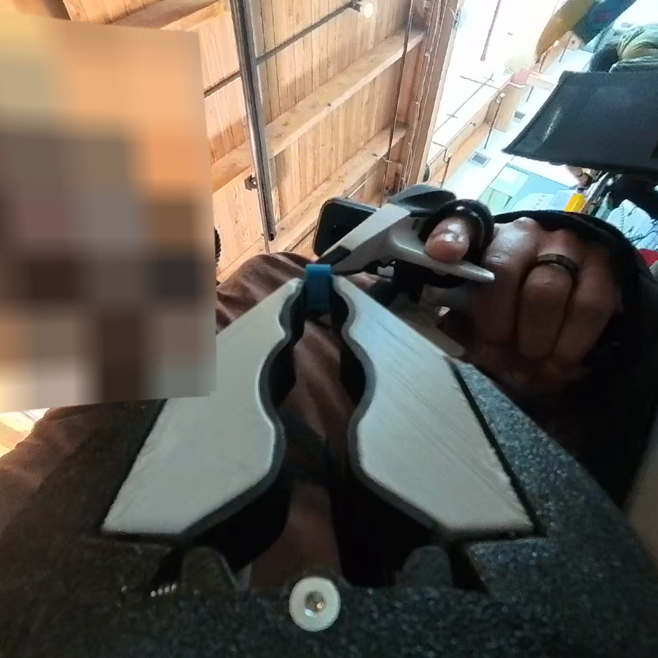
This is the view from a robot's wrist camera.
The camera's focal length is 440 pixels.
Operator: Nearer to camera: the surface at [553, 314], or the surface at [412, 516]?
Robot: the surface at [412, 516]
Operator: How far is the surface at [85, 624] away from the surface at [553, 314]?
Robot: 9in
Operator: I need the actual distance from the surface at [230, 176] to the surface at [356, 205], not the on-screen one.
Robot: 144in
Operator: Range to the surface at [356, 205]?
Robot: 12in
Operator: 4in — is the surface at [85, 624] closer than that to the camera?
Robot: yes
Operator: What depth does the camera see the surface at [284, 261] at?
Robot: 19in
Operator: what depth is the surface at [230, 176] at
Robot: 144in
